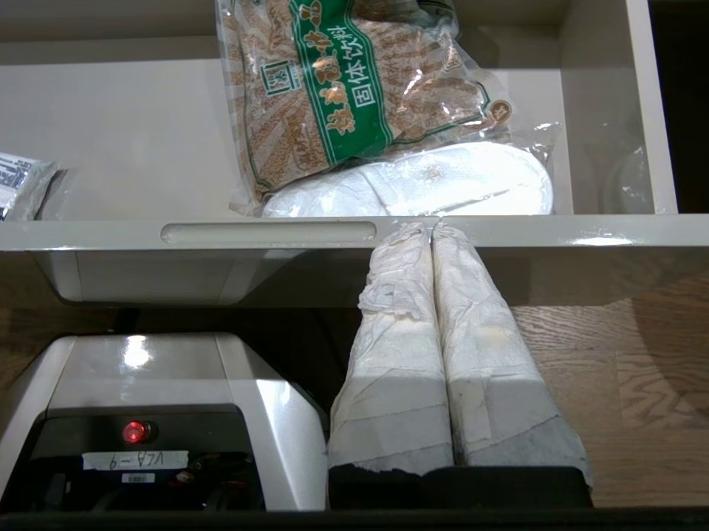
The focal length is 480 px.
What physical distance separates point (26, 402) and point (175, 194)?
338mm

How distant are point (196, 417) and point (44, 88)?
40.5 cm

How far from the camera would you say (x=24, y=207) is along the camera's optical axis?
1.613 ft

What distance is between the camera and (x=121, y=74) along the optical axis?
52.4 cm

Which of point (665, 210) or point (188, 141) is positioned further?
point (188, 141)

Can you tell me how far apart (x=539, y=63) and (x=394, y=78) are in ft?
0.619

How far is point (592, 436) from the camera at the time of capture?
1.021 meters

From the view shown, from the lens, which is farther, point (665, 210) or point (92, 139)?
point (92, 139)

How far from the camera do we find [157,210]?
491 mm

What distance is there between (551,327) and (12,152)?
101.5cm

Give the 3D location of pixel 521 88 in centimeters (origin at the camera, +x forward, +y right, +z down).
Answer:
(51.5, 18.7, -19.7)

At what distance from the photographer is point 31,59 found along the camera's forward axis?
0.539 metres

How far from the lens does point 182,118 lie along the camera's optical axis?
1.664ft

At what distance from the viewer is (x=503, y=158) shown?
446mm

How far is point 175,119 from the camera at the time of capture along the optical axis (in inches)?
20.00

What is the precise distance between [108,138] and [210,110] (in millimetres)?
110

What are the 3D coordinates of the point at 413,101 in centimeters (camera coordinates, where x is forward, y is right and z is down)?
(45.5, 5.8, -15.9)

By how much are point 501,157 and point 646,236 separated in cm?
24.1

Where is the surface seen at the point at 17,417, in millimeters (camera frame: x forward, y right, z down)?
(593, -402, 182)

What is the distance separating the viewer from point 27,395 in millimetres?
603
